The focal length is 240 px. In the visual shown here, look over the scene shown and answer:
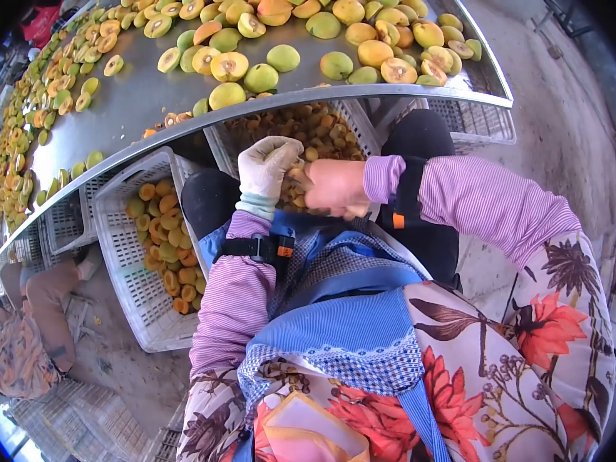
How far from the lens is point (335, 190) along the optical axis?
0.856ft

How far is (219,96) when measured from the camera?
338 millimetres

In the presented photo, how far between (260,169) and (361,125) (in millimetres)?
340

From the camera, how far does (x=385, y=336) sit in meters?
0.175

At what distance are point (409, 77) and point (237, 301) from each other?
1.480ft

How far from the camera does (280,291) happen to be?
35.5 cm

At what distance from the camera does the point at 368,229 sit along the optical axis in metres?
0.393

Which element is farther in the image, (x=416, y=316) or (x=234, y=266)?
(x=234, y=266)

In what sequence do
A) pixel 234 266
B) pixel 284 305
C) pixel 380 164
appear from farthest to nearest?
pixel 284 305 > pixel 234 266 > pixel 380 164

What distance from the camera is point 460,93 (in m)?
0.325

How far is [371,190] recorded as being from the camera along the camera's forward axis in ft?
0.784

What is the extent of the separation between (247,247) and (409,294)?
0.651ft

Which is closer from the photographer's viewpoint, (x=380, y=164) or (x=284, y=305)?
(x=380, y=164)

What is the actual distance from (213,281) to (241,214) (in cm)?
9.6

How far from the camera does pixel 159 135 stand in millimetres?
330

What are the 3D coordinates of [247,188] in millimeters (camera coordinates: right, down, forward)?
(-79, -56, 300)

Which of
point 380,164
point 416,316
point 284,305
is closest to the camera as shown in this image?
point 416,316

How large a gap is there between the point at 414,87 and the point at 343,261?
1.042 feet

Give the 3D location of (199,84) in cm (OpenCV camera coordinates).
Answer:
(-21.6, -30.0, 37.6)

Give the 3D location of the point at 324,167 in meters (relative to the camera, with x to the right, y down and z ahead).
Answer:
(0.019, -0.073, 0.265)

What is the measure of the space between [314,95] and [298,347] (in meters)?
0.340

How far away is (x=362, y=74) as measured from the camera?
1.126ft
